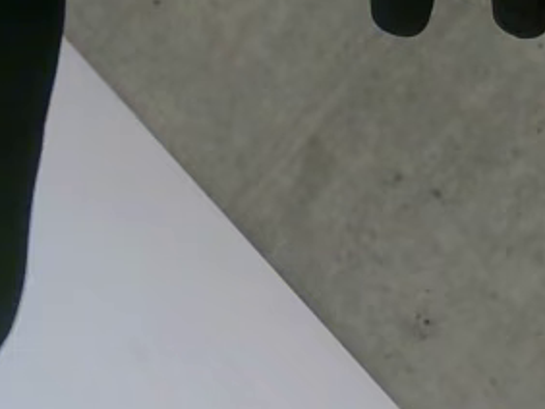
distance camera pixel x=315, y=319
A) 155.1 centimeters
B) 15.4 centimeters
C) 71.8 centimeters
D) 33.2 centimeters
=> C) 71.8 centimeters
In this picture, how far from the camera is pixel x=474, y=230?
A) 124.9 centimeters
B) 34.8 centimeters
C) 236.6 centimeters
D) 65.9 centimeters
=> D) 65.9 centimeters
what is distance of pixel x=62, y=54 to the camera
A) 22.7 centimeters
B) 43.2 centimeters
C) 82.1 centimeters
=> C) 82.1 centimeters
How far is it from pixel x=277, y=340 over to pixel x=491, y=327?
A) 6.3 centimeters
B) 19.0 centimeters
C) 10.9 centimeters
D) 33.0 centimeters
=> B) 19.0 centimeters
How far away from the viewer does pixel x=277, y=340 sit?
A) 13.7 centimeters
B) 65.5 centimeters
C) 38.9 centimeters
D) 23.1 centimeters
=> B) 65.5 centimeters
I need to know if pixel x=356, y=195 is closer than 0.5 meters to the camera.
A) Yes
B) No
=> B) No
